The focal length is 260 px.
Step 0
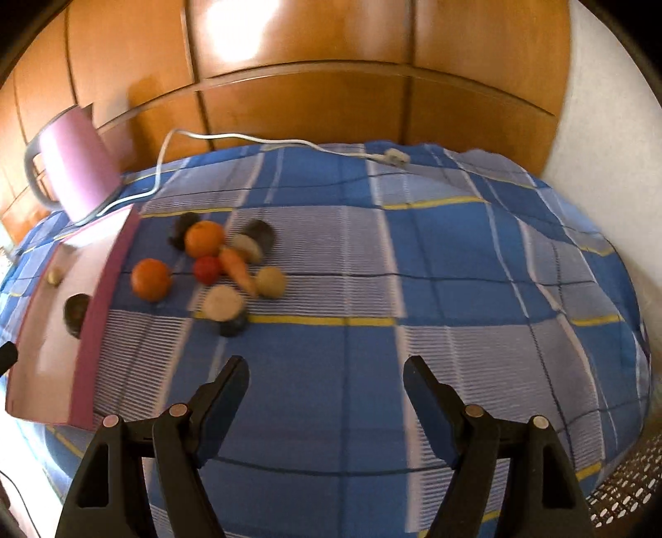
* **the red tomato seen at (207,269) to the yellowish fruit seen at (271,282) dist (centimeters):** 6.3
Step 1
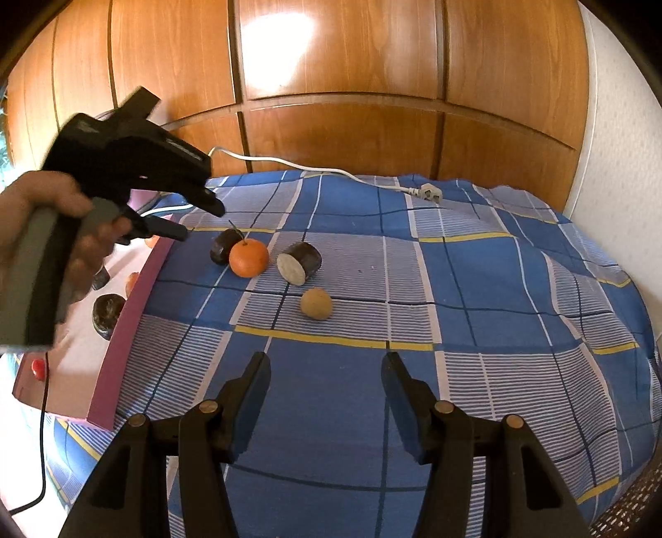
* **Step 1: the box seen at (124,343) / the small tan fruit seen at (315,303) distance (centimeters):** 17.6
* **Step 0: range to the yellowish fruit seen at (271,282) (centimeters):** 19.2
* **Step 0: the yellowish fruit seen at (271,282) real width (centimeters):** 2.7
